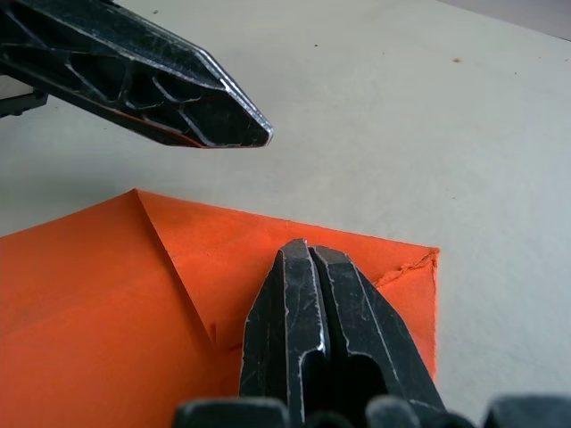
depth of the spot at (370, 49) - 7.5 inches.
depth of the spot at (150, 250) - 4.2 inches.
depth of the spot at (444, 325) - 3.7 inches.
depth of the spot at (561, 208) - 4.8 inches.
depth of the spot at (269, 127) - 4.0 inches.
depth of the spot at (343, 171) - 5.3 inches.
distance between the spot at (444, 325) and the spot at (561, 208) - 2.7 inches.
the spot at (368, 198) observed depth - 4.9 inches.
